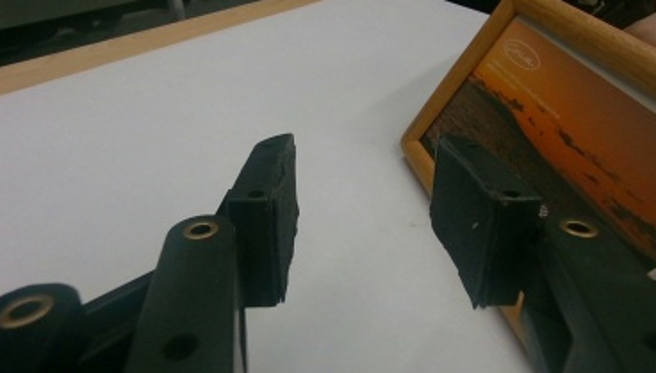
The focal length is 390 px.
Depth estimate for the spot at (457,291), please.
199 mm
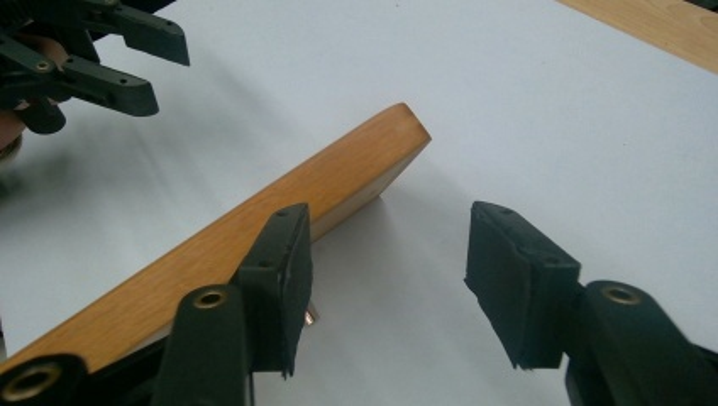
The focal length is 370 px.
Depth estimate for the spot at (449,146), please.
270 mm
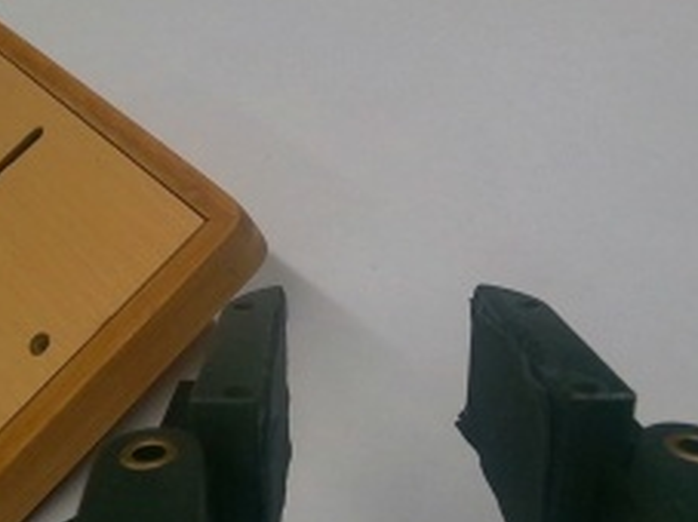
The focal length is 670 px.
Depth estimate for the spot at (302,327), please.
204 mm
